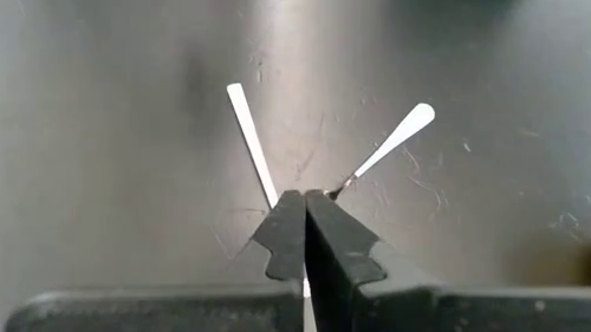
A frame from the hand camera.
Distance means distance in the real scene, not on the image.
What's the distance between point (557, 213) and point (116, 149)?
About 37.0 centimeters
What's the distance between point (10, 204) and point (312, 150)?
About 24.0 centimeters
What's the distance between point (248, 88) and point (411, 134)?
About 14.6 centimeters
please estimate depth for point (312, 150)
About 32.5 centimeters
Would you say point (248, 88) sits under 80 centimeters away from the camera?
Yes
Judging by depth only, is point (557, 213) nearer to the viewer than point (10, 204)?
No
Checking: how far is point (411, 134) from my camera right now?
About 34.2 centimeters
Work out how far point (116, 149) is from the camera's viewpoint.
About 30.0 centimeters
